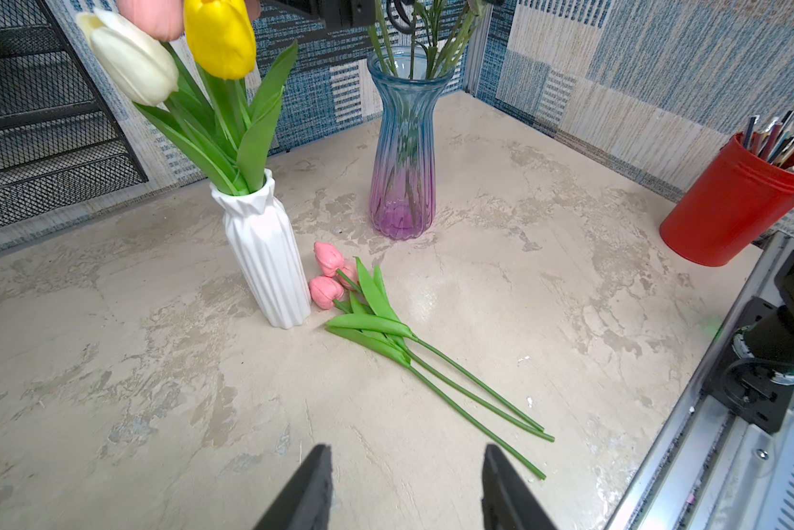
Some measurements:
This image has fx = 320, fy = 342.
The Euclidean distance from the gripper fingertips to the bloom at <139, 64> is 22 centimetres.
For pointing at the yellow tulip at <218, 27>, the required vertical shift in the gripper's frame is up.
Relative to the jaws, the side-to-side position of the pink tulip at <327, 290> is 10 centimetres to the left.
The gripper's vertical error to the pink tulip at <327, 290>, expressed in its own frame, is 11 centimetres down.
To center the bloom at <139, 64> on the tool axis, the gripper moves 14 centimetres to the left and 11 centimetres up.
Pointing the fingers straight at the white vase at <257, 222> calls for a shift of 13 centimetres to the left and 0 centimetres up.
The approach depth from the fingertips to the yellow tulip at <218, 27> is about 12 centimetres.
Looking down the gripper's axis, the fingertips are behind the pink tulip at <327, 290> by 29 centimetres.
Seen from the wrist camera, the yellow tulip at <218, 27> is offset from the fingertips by 9 centimetres to the left.
